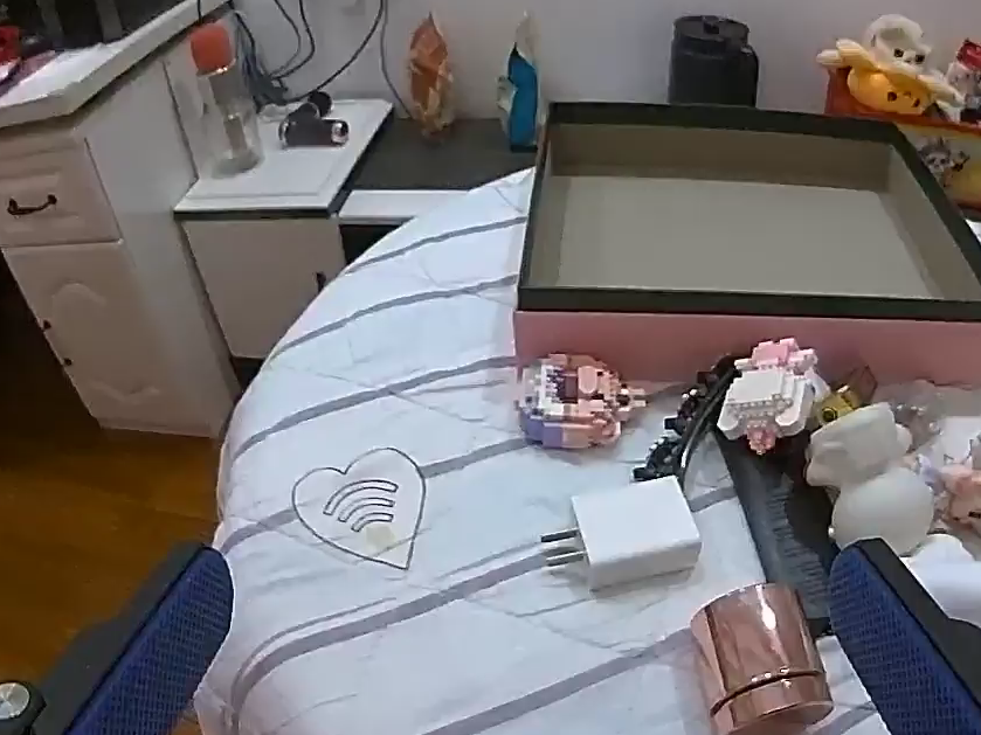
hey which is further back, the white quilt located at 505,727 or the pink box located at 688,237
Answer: the pink box
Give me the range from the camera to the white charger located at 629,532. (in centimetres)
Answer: 29.9 centimetres
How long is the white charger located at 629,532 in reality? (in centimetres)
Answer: 6.7 centimetres
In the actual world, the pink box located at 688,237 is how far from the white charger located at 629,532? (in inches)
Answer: 9.9 inches
